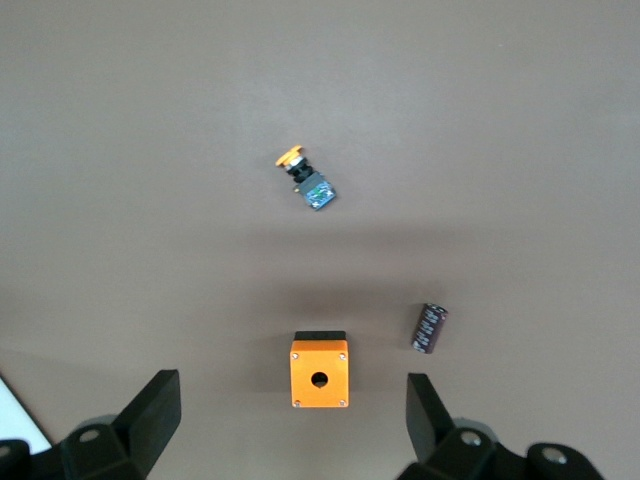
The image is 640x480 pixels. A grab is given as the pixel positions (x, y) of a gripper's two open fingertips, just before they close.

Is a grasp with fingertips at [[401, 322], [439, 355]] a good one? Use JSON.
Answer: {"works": true}

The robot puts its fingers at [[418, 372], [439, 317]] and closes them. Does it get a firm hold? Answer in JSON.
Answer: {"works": false, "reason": "finger_hits_object"}

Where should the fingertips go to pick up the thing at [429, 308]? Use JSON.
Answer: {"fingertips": [[410, 321], [444, 330]]}

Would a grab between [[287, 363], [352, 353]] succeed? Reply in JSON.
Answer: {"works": true}

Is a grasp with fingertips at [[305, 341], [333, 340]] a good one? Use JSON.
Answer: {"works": false, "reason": "too_narrow"}

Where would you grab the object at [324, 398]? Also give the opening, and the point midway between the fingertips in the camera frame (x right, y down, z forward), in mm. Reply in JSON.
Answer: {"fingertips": [[286, 367], [354, 366]], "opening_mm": 90, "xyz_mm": [-3, 167, 515]}

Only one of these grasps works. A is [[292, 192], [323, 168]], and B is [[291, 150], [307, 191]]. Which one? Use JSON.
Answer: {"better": "A", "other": "finger_hits_object"}

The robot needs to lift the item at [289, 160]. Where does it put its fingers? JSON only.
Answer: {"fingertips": [[289, 193], [324, 164]]}

